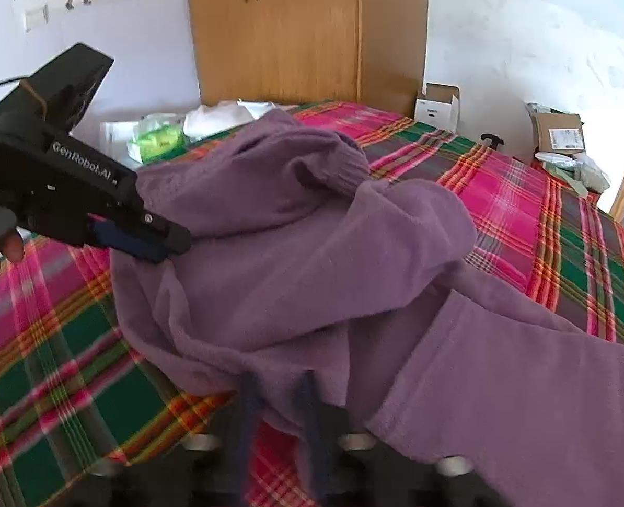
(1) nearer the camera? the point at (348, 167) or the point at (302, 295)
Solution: point at (302, 295)
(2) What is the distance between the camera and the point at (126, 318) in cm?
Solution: 16.6
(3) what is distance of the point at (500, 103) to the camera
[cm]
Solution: 105.3
